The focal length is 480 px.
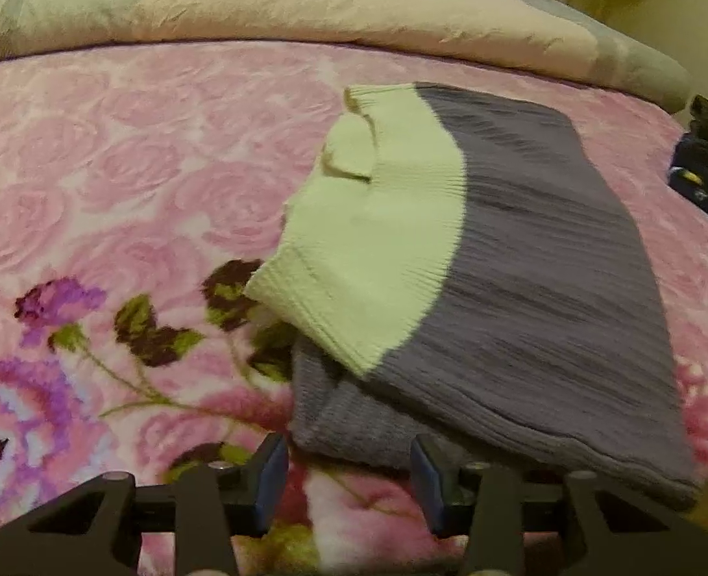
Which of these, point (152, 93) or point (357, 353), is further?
point (152, 93)

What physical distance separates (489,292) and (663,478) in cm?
13.8

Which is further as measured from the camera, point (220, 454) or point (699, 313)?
point (699, 313)

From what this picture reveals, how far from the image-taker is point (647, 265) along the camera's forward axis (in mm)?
306

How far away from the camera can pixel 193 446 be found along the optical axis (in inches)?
8.05

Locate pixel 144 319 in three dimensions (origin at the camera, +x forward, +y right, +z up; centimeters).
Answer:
(25.4, -11.8, -1.6)

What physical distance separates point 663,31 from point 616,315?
1.90 m

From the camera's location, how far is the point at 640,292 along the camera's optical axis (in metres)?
0.28

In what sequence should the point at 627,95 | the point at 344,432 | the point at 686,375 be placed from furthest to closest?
the point at 627,95 > the point at 686,375 > the point at 344,432

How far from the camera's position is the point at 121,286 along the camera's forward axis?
274 mm

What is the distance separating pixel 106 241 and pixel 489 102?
41.3 cm

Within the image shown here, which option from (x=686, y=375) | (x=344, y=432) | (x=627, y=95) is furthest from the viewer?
(x=627, y=95)

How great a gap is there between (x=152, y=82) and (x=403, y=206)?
0.41 metres

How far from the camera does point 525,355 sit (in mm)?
231

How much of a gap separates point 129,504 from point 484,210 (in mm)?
291

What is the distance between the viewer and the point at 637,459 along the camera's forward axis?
0.639ft

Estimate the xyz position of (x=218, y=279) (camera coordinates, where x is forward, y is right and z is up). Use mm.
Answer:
(286, -82, 6)

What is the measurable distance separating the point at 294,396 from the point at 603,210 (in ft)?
0.91

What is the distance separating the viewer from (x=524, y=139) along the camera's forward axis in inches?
16.57

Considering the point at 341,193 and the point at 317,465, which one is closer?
the point at 317,465

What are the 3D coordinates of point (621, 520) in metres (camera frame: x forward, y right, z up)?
(0.073, 0.051, -0.043)

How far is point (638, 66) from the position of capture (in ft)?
2.62

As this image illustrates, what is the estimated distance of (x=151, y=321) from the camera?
0.833 feet
